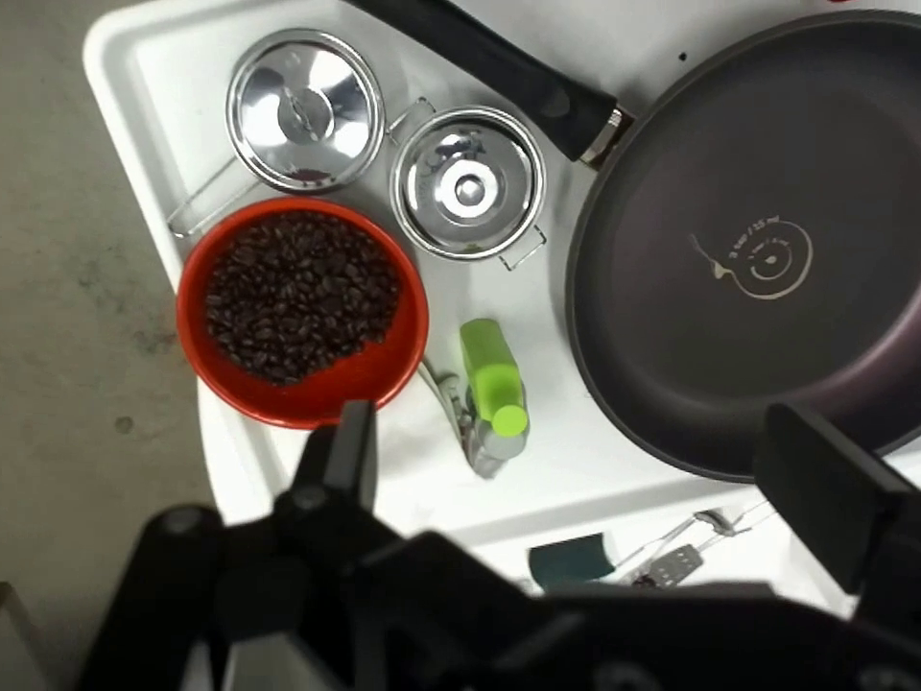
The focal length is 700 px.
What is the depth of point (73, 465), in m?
1.426
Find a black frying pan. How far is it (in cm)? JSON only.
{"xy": [778, 240], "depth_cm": 50.0}
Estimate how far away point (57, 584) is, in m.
1.536
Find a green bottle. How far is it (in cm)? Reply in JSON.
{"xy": [489, 366], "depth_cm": 44.4}
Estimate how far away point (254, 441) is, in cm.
54.2
